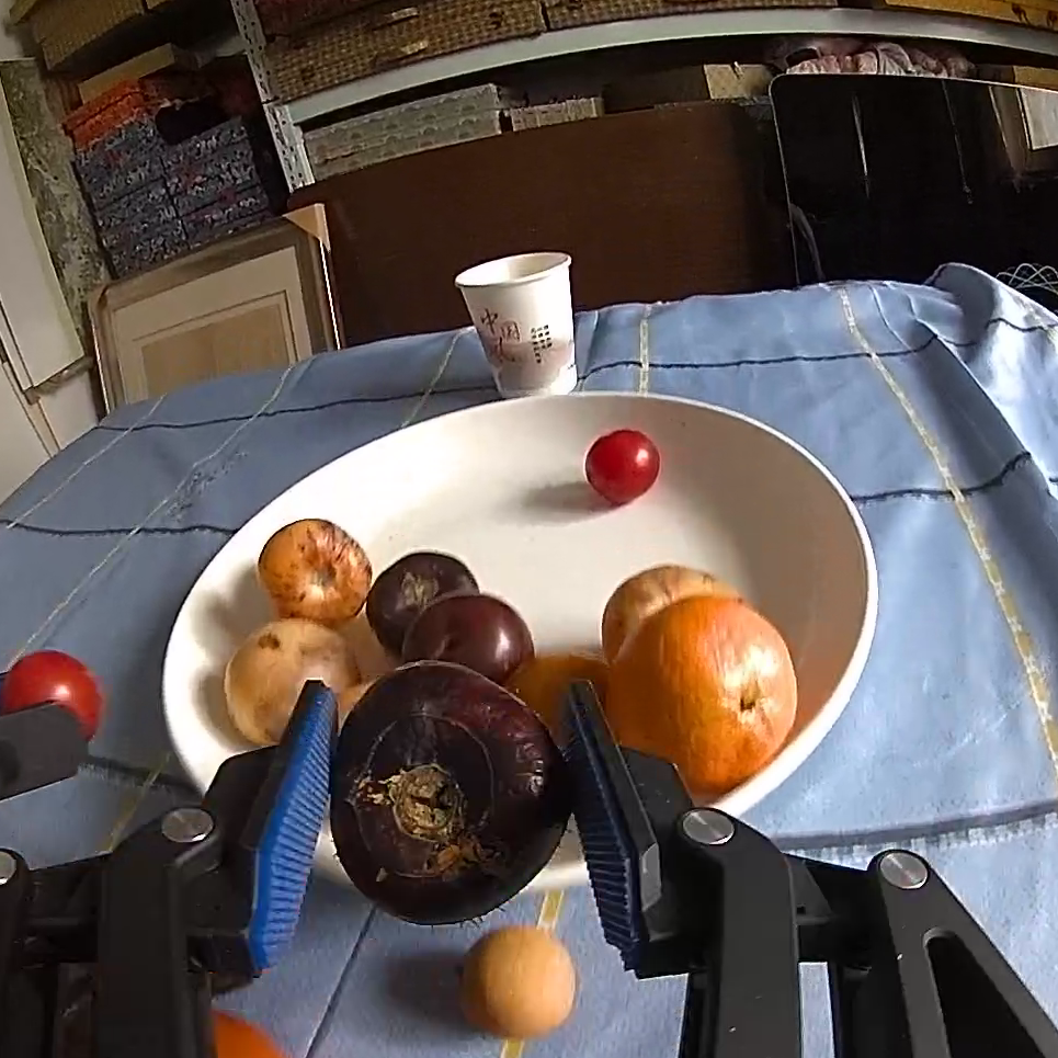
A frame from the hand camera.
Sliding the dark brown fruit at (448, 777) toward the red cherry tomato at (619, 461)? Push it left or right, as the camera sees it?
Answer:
right
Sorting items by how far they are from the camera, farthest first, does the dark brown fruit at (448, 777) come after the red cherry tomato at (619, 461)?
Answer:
yes
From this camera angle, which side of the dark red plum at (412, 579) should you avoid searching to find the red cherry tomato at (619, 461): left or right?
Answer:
left
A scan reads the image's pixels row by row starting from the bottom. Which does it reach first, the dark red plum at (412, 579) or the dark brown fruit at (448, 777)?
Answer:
the dark brown fruit
